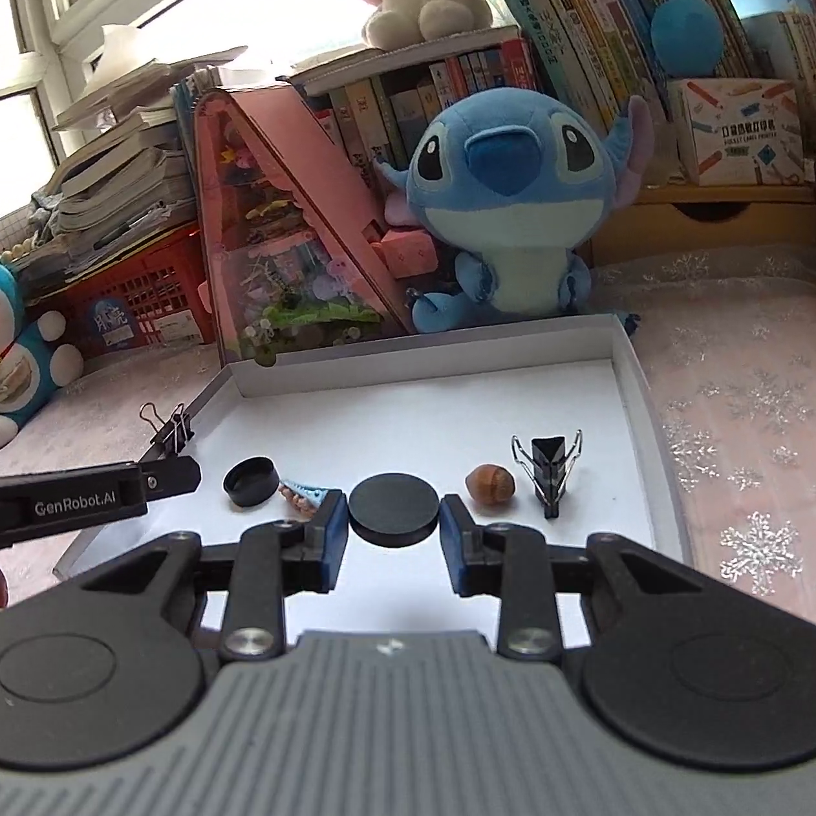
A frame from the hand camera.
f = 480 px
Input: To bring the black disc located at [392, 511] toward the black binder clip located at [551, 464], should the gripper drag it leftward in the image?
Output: no
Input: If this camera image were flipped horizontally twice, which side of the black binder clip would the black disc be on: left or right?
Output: left
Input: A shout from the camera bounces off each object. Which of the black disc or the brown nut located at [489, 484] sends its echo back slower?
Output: the brown nut
